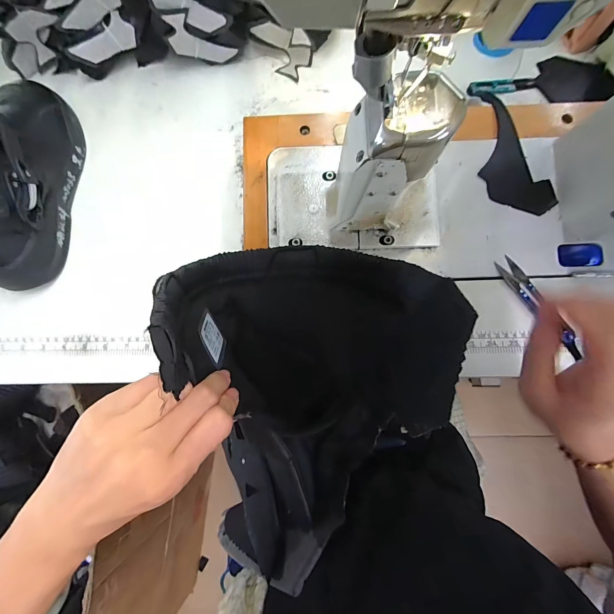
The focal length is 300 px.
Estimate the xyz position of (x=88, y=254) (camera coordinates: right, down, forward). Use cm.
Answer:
(-30.0, -7.1, 41.0)

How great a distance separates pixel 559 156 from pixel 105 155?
618mm

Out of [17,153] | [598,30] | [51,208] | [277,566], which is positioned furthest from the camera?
[598,30]

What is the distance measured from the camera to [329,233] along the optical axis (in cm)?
37.1

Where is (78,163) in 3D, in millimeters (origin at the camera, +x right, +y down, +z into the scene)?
(-321, -201, 420)

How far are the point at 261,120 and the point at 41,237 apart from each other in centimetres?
31.0

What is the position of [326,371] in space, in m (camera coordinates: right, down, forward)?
(0.017, 0.057, 0.265)

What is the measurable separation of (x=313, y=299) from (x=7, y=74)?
2.206 feet

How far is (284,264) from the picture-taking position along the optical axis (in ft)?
0.904

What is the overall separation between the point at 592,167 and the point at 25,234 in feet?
2.092

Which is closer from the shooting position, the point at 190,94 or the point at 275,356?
the point at 275,356

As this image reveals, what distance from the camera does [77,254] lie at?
0.408 m

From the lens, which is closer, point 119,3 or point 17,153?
point 17,153

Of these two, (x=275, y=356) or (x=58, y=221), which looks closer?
(x=275, y=356)

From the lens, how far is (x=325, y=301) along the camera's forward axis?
0.266 m

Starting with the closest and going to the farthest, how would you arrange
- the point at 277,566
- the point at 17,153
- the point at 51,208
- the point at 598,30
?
the point at 277,566 → the point at 17,153 → the point at 51,208 → the point at 598,30

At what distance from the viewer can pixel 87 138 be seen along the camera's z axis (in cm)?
44.5

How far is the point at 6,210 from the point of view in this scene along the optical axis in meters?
0.322

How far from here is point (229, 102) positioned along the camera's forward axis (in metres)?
0.450

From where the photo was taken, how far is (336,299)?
0.857 ft

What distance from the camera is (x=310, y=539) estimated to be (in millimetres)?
227

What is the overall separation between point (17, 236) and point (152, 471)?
13.84 inches

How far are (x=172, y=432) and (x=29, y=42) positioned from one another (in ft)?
2.106
